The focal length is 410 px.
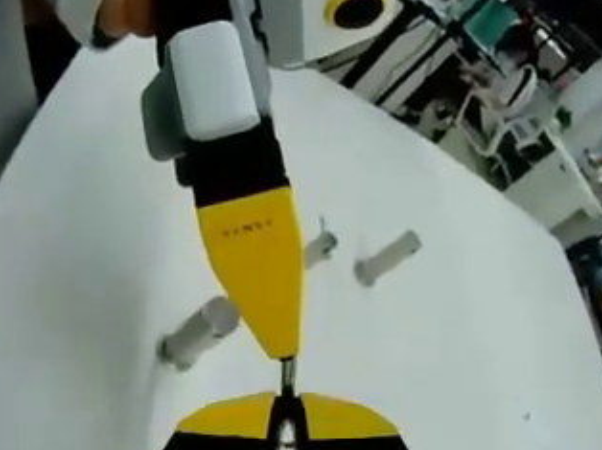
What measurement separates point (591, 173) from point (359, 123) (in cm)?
430.6

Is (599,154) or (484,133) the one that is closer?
(484,133)

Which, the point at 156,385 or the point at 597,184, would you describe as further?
the point at 597,184

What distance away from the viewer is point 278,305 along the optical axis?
0.105 meters

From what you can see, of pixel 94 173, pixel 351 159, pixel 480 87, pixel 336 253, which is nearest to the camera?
pixel 94 173

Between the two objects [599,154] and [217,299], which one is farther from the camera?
[599,154]

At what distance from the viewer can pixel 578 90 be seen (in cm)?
450.0

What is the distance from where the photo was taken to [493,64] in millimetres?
1653

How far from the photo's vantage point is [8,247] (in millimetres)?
192

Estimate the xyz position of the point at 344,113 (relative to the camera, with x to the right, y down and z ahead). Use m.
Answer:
(0.061, -0.153, 0.544)

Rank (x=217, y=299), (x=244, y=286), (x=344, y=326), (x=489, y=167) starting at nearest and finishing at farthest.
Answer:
(x=244, y=286), (x=217, y=299), (x=344, y=326), (x=489, y=167)

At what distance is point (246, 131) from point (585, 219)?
3.947 metres

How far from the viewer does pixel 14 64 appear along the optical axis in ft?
0.717

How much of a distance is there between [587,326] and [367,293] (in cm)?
81.6

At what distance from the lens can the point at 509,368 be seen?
1.485 ft

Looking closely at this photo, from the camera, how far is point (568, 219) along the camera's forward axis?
3.125 metres

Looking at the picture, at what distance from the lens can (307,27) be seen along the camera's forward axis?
154mm

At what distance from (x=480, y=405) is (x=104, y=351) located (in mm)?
371

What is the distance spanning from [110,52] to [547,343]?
29.26 inches

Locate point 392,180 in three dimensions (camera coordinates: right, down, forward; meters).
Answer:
(0.119, -0.057, 0.518)

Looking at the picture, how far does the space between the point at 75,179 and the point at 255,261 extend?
0.204 m

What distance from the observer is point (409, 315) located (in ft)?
1.258

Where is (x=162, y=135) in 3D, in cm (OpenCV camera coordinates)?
(-4.4, -2.9, 12.1)
